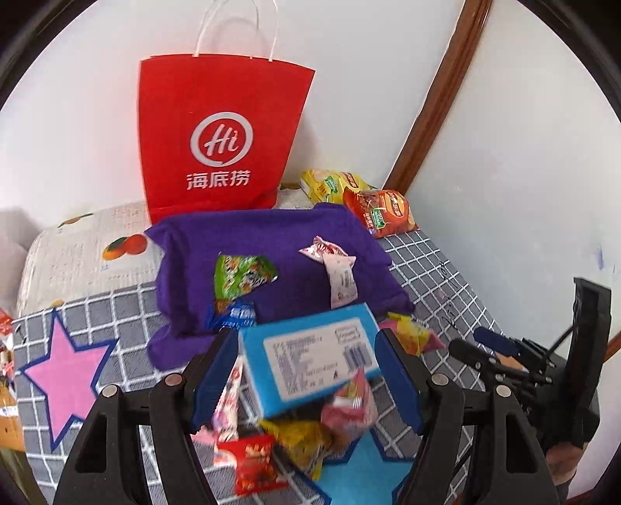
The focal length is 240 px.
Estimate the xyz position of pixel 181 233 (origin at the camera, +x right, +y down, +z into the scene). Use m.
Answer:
(-0.186, -0.054, 0.318)

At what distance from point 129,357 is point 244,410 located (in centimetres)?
14.8

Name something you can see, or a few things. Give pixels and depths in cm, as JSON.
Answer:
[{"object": "blue box", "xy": [311, 361], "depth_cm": 22.1}, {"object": "red packet", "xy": [254, 462], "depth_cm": 16.3}]

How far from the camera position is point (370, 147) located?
58.1 centimetres

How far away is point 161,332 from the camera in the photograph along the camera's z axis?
0.206 m

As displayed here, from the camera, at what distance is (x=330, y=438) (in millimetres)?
203

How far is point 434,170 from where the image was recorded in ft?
2.007

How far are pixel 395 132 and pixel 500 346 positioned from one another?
0.621m

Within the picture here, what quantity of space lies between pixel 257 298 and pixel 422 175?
0.650 metres

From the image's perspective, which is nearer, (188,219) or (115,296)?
(115,296)

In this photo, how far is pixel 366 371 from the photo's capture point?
0.231 metres

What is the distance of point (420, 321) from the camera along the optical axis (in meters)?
0.370

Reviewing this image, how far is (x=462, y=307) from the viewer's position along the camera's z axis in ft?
1.404

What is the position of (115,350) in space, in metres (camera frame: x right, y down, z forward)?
(-0.227, 0.096, 0.204)

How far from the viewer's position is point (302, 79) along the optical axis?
244 millimetres

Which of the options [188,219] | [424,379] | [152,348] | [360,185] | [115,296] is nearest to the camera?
[424,379]

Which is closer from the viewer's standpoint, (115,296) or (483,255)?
(115,296)

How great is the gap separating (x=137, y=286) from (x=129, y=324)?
0.194ft
